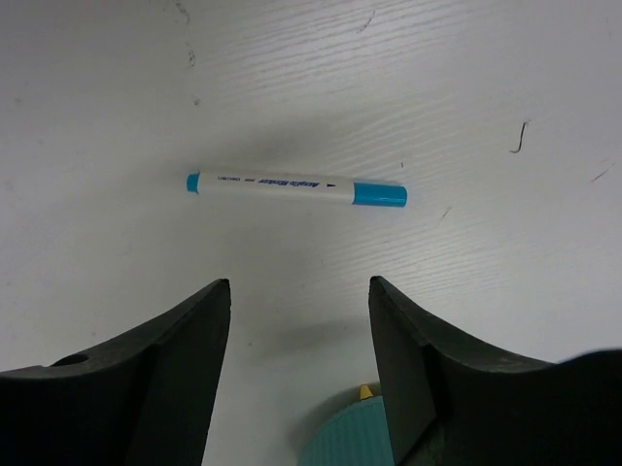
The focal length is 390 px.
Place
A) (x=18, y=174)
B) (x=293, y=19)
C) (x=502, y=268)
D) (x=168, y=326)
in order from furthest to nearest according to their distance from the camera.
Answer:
(x=502, y=268) → (x=18, y=174) → (x=293, y=19) → (x=168, y=326)

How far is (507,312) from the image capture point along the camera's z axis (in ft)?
0.847

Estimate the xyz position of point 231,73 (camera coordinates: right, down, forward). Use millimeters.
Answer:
(-42, -85, 200)

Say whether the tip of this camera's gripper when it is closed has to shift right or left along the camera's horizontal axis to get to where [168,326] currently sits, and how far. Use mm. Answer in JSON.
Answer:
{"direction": "left", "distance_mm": 31}

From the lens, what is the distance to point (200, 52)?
0.196m

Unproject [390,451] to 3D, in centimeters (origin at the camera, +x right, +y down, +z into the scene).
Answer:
(4.3, 12.0, 21.2)

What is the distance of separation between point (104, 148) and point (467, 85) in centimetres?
20.2

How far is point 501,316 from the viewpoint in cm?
25.9

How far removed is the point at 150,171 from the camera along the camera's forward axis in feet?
0.710

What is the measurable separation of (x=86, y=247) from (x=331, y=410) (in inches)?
7.91

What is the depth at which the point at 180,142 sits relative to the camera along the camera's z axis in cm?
21.2

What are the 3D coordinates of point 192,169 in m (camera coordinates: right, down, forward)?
(-0.068, -0.038, 0.217)

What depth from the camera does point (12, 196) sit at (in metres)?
0.219

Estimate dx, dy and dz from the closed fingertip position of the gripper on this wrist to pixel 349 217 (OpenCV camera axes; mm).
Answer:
(27, -30, 82)

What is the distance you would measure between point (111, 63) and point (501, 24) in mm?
203

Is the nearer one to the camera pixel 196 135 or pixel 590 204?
pixel 196 135

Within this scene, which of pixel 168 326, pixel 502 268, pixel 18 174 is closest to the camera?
pixel 168 326

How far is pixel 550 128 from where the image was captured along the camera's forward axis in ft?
0.709

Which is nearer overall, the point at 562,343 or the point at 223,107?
the point at 223,107

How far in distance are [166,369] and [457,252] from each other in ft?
0.657

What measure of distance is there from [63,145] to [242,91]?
10.4 cm

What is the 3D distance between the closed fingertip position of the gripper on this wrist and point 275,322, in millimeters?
114

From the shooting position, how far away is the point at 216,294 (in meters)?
0.127

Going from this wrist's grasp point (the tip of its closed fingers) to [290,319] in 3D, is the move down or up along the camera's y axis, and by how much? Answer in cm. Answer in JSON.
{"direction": "down", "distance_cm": 3.6}

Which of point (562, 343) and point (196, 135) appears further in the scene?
point (562, 343)

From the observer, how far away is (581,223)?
23.8cm

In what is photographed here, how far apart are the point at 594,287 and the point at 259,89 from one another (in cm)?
24.9
